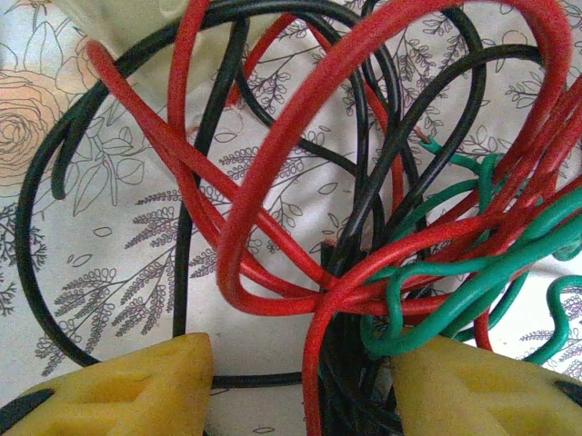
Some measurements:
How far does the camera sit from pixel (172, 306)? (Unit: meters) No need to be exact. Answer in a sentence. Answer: Pixel (172, 306) sits 0.10 m from the camera.
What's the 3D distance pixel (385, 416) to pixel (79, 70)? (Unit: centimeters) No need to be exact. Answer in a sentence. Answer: The vector from pixel (385, 416) to pixel (79, 70) has a length of 14 cm.
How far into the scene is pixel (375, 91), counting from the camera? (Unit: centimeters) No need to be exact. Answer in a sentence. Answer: Pixel (375, 91) sits 11 cm from the camera.
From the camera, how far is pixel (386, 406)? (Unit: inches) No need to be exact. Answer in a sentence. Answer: The z-distance from the camera to pixel (386, 406) is 4 in.
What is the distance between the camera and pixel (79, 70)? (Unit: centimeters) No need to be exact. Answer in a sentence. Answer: From the lens, pixel (79, 70) is about 12 cm away.
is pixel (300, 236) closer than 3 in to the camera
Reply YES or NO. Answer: NO
